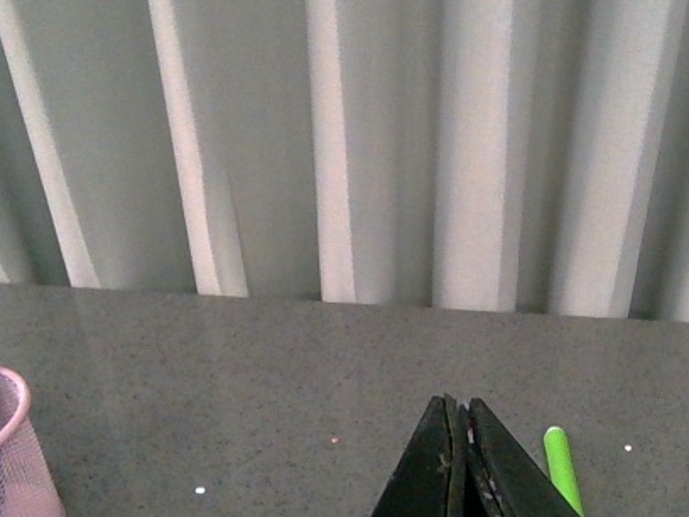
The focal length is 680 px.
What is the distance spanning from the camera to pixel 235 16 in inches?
21.62

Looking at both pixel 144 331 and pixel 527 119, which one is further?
pixel 144 331

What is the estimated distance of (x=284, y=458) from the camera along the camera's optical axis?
0.466m

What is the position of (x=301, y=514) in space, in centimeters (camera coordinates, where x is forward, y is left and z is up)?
(42.1, 2.7, -16.0)

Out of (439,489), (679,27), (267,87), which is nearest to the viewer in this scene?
(439,489)

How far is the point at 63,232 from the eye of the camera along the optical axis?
66.0 centimetres

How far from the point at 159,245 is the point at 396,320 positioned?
0.848ft

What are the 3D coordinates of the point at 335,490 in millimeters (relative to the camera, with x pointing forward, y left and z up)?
(436, 6, -151)

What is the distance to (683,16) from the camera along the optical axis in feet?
1.585

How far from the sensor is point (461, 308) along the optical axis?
2.097 ft

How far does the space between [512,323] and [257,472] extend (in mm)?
279

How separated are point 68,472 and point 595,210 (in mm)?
451

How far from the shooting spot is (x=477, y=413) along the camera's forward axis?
0.091 meters

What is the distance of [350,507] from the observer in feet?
1.391

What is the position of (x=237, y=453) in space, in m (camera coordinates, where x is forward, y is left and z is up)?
(0.473, 0.075, -0.136)

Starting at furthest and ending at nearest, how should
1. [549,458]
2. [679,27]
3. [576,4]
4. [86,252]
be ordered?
[86,252], [576,4], [679,27], [549,458]

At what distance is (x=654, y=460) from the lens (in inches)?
17.64

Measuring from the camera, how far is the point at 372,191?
598 millimetres

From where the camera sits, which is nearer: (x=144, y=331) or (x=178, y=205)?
(x=144, y=331)

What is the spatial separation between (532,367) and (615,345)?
0.087 metres

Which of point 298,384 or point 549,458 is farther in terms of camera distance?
point 298,384

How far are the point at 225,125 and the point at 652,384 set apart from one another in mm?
415

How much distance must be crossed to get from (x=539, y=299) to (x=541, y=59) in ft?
0.755
